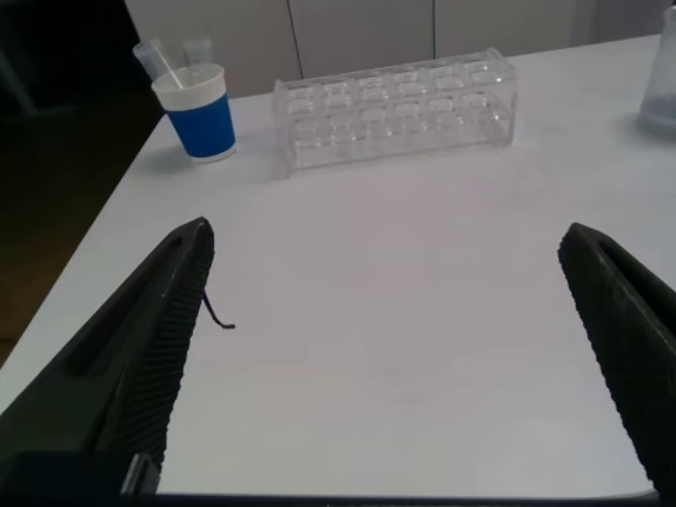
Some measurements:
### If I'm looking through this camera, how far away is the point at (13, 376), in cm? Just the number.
32.9

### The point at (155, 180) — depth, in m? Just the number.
0.512

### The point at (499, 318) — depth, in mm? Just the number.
303

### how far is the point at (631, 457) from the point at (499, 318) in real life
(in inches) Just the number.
4.1

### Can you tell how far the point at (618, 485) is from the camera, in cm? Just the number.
21.9

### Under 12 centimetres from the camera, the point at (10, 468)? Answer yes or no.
yes

